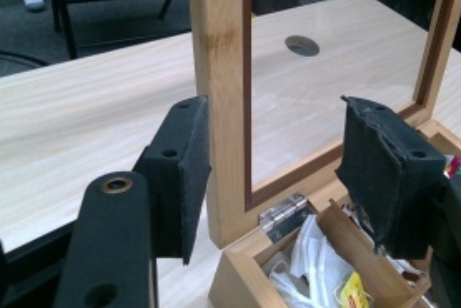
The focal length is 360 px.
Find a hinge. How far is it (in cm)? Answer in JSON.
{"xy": [283, 217], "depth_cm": 22.1}
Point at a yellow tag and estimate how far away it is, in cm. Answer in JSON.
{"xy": [350, 290], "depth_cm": 20.6}
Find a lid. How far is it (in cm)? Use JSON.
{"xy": [346, 40], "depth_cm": 21.4}
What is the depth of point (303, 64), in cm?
19.7
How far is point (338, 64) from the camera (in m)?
0.219
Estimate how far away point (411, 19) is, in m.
0.252
